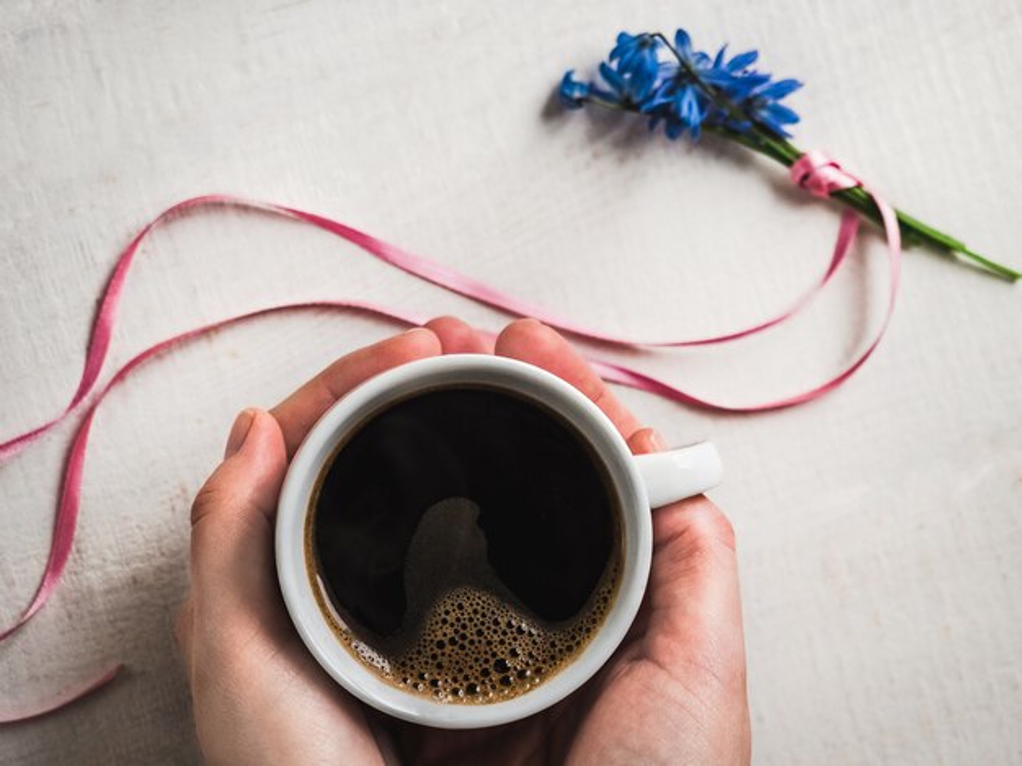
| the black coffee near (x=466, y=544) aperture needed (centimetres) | 7.2 |
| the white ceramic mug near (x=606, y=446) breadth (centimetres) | 7.9 |
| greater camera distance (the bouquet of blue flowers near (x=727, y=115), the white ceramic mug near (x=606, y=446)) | bouquet of blue flowers |
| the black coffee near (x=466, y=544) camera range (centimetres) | 33.8 |
